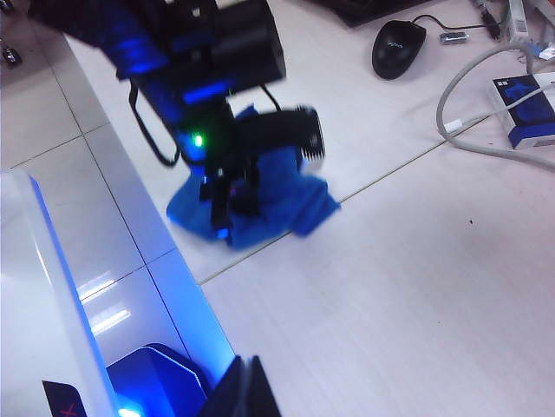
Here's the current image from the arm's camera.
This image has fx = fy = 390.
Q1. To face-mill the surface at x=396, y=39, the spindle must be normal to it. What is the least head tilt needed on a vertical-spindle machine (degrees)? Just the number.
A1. 10

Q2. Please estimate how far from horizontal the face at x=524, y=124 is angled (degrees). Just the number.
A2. 5

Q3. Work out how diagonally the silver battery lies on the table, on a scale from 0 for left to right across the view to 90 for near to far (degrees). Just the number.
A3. 3

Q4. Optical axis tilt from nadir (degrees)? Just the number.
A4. 28

